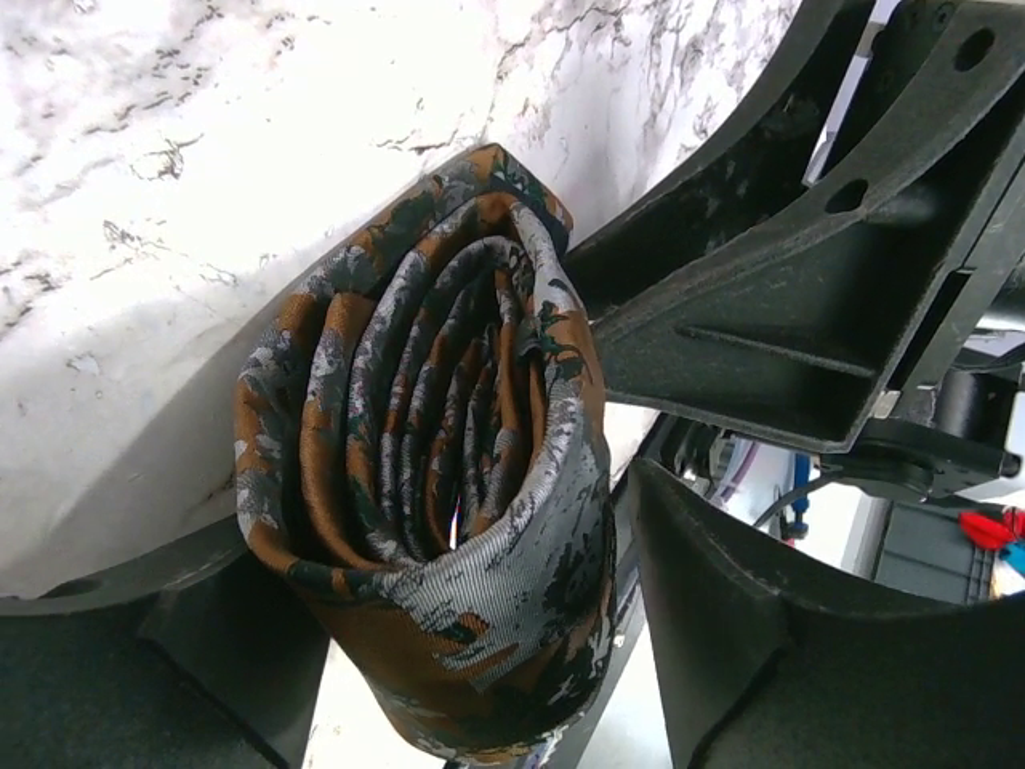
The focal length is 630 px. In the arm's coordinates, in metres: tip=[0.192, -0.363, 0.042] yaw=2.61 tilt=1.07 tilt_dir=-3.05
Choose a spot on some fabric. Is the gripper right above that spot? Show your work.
Fabric: at (422, 385)
Where the gripper would land: (395, 442)
Offset right in the image ≈ -0.016 m (as if seen from straight overhead; perspective puts the point's pixel right of the landing spot)
Offset up in the image ≈ 0.025 m
Image right, in the arm's axes = (cos(yaw), sin(yaw)) = (cos(2.61), sin(2.61)) = (-0.862, 0.507)
Image up, in the arm's axes = (-sin(yaw), cos(yaw)) = (-0.507, -0.862)
Move = offset right × image right + offset up × image up = -0.016 × (-0.862, 0.507) + 0.025 × (-0.507, -0.862) = (0.001, -0.030) m
Goal = tip + move = (0.192, -0.363) + (0.001, -0.030) = (0.193, -0.393) m
Distance to move = √(0.001² + (-0.030)²) = 0.030 m
Lined up (within 0.02 m)? 0.030 ≥ 0.02, so no
